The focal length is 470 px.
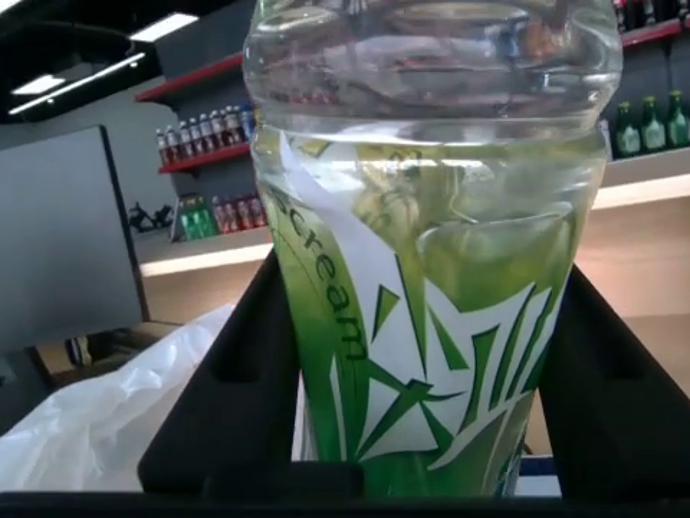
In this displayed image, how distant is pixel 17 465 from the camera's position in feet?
1.172

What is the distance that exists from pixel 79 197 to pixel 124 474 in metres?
0.439

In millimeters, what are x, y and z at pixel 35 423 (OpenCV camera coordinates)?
(-234, 125, 373)

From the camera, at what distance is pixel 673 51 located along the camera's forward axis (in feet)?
5.101

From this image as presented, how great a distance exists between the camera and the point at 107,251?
710 millimetres

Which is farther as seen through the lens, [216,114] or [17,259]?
[216,114]

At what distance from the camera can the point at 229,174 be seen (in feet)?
7.654

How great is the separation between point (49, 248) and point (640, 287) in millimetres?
816

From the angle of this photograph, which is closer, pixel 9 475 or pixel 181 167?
pixel 9 475

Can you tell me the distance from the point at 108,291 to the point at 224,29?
166.6 centimetres

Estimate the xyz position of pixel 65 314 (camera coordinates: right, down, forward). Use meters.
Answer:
(-0.422, 0.084, 0.741)

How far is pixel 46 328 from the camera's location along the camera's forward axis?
753 millimetres

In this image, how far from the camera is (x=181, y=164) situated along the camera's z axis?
2.164 metres

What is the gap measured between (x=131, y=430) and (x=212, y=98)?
192.9 centimetres

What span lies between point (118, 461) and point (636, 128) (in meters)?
1.832

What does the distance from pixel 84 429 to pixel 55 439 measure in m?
0.026

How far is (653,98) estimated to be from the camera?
65.04 inches

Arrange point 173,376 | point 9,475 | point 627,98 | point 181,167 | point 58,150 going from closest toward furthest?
point 9,475 < point 173,376 < point 58,150 < point 627,98 < point 181,167

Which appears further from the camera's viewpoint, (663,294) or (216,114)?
(216,114)

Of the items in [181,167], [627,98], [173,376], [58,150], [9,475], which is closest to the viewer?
[9,475]

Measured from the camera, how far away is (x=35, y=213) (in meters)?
0.741

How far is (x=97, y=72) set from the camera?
4182 millimetres

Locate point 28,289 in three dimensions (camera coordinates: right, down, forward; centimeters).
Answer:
(-48.7, 4.8, 75.8)
